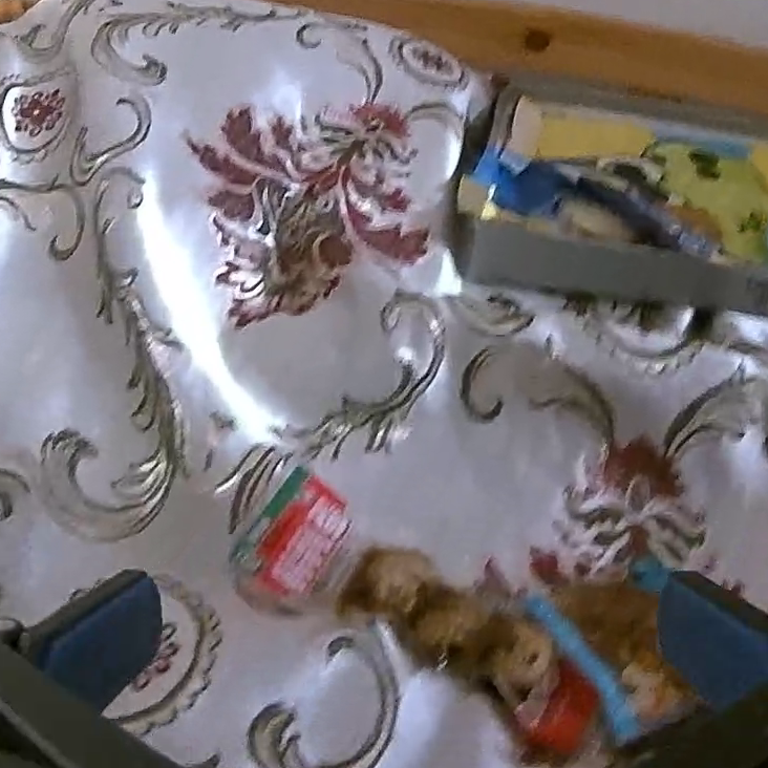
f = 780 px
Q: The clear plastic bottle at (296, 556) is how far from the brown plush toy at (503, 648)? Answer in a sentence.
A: Measured point to point, the brown plush toy at (503, 648) and the clear plastic bottle at (296, 556) are 83 millimeters apart.
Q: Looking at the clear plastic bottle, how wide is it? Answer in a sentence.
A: The span of the clear plastic bottle from edge to edge is 40 millimeters.
